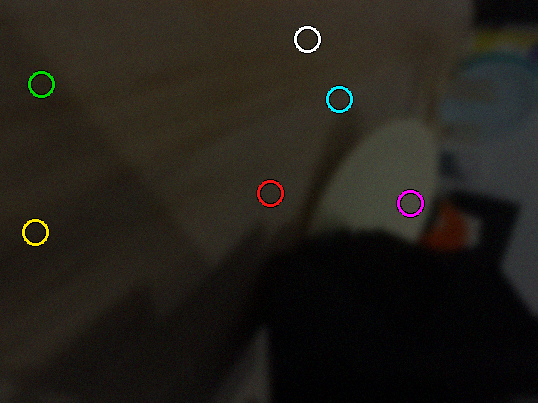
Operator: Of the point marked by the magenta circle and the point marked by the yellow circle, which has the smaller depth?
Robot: The point marked by the yellow circle.
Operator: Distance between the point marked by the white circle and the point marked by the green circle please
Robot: ~104 mm.
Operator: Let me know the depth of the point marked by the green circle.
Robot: ~60 mm.
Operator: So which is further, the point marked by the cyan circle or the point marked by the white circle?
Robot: The point marked by the cyan circle.
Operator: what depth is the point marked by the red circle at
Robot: ~146 mm.
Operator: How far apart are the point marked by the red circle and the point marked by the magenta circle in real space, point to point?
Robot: ~111 mm.
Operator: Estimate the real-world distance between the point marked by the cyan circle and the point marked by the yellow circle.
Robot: ~154 mm.
